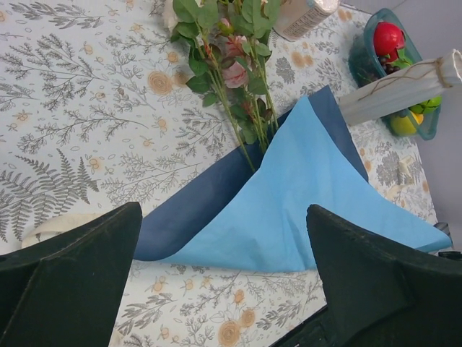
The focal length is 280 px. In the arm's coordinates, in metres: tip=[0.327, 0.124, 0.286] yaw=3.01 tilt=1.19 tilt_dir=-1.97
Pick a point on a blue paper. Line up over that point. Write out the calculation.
Blue paper: pixel (258, 234)
Spot straight below the gripper: (112, 229)
Gap right in the image ≈ 0.198 m
Gap up in the image ≈ -0.002 m
Image right, in the arm's axes = (cos(yaw), sin(yaw)) = (cos(3.01), sin(3.01)) = (-0.991, 0.131)
Image up, in the arm's axes = (-sin(yaw), cos(yaw)) = (-0.131, -0.991)
Move = gap right × image right + gap up × image up = 0.198 × (-0.991, 0.131) + (-0.002) × (-0.131, -0.991) = (-0.196, 0.028) m
New position = tip + move = (0.327, 0.124) + (-0.196, 0.028) = (0.131, 0.152) m
Length of the move = √((-0.196)² + 0.028²) = 0.198 m
Lined up to begin with (within 0.02 m)? 0.198 ≥ 0.02, so no
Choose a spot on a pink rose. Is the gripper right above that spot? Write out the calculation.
Pink rose: pixel (234, 75)
Spot straight below the gripper: (112, 229)
Gap right in the image ≈ 0.164 m
Gap up in the image ≈ 0.261 m
Image right, in the arm's axes = (cos(yaw), sin(yaw)) = (cos(3.01), sin(3.01)) = (-0.991, 0.131)
Image up, in the arm's axes = (-sin(yaw), cos(yaw)) = (-0.131, -0.991)
Move = gap right × image right + gap up × image up = 0.164 × (-0.991, 0.131) + 0.261 × (-0.131, -0.991) = (-0.197, -0.237) m
New position = tip + move = (0.327, 0.124) + (-0.197, -0.237) = (0.130, -0.113) m
Length of the move = √((-0.197)² + (-0.237)²) = 0.308 m
Lined up (within 0.02 m)? 0.308 ≥ 0.02, so no
